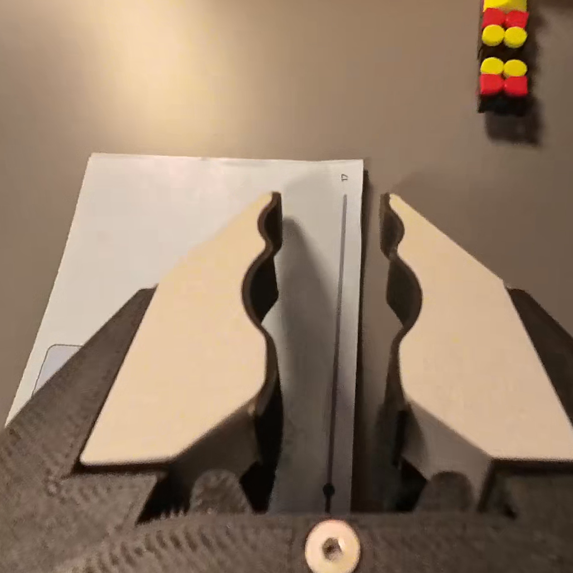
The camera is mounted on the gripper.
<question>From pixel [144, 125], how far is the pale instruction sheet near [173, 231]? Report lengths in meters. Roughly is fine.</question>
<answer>0.05</answer>
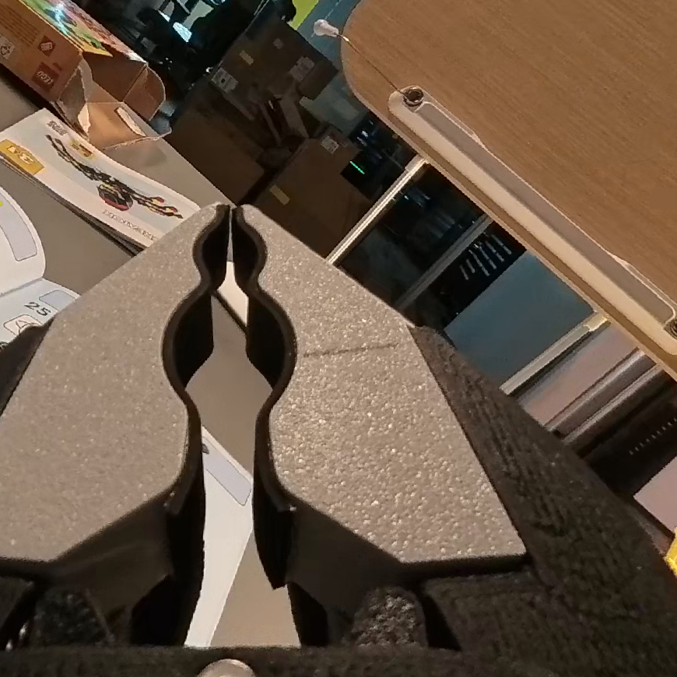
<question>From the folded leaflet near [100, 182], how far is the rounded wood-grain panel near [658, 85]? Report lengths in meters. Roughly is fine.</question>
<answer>0.34</answer>
